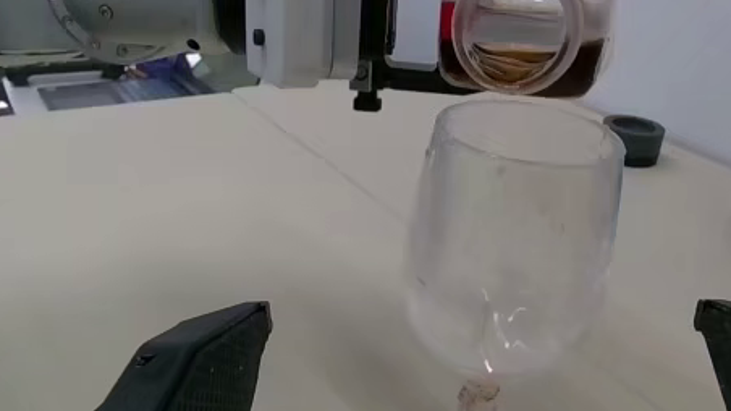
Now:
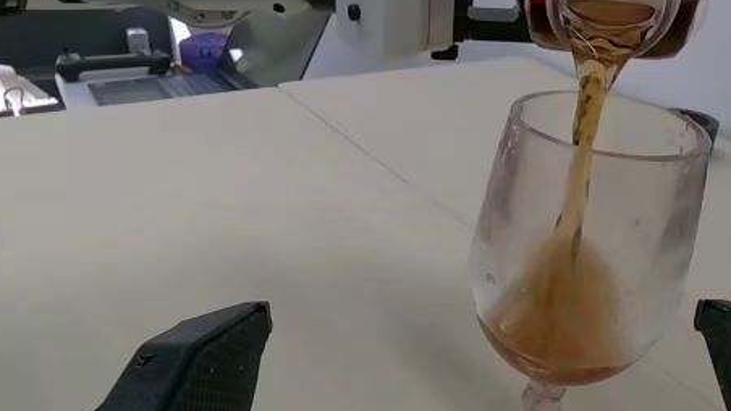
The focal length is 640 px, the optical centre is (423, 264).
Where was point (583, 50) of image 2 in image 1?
moved
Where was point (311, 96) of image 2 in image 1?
[264, 103]
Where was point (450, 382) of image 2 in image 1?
[395, 386]
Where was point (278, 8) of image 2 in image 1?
moved
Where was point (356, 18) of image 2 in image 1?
moved
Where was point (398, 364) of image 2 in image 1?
[344, 369]
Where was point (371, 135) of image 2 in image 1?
[324, 141]
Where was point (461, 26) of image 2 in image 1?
moved
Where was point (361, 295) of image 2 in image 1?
[309, 301]
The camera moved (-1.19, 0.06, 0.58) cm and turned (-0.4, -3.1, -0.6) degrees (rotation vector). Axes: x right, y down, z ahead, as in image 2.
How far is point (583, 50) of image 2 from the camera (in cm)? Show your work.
Same point in image 1: it moved, so can't triangulate
Depth ≈ 17.8 cm
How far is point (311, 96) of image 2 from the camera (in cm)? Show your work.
Same point in image 1: (264, 103)
Lens distortion: small
Corrected for the turn = (264, 103) rotated by (0.4, 3.1, 0.6) degrees = (302, 99)
Shift in x = 302 - 311 = -9 px, too small to triangulate
Depth ≈ 74.0 cm
